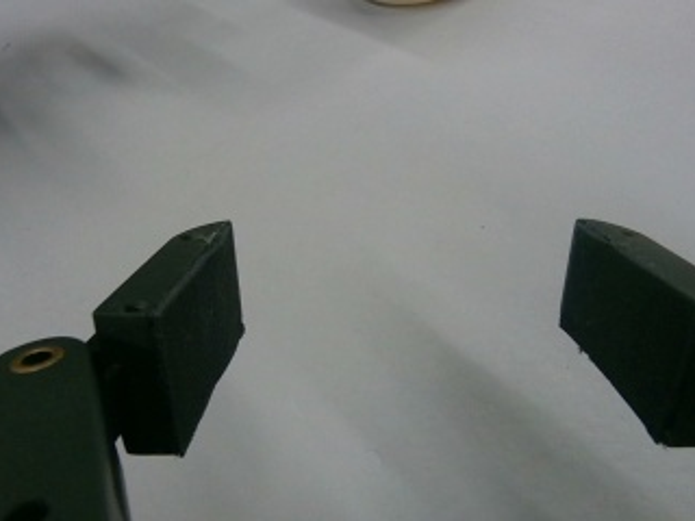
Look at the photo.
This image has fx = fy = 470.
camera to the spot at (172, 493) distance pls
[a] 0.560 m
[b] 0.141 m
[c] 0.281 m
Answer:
b
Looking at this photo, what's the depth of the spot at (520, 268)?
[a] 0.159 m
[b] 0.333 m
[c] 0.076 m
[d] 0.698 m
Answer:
a
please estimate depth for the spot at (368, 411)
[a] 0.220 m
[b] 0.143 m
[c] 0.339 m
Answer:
b
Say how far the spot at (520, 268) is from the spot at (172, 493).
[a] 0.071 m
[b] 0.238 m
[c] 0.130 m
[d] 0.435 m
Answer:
c
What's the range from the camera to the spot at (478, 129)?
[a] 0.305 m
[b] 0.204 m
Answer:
b
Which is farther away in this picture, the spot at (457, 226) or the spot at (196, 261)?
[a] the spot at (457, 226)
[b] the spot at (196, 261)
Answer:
a
